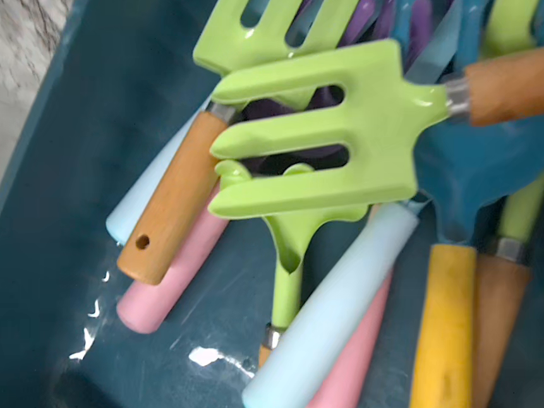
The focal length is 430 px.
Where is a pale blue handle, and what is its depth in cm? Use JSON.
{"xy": [287, 381], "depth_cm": 16.5}
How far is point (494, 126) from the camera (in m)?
0.168
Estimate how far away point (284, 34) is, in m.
0.203
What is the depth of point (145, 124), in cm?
23.3
